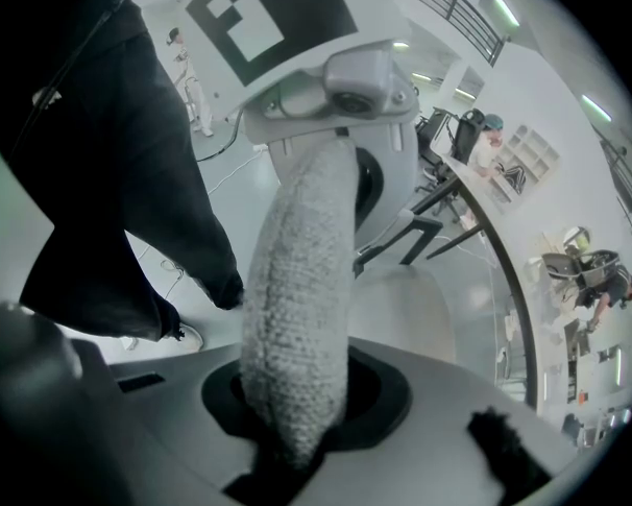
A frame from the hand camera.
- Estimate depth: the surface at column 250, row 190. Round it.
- 4 feet
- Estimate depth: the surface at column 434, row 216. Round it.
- 5 feet
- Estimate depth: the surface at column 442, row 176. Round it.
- 4 feet
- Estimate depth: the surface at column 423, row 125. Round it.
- 7 feet
